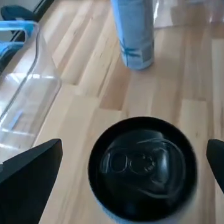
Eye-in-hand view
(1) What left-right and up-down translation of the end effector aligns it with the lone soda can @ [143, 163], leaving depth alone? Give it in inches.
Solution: Right by 0.1 inches, down by 0.1 inches
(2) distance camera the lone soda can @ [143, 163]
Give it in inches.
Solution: About 4.0 inches
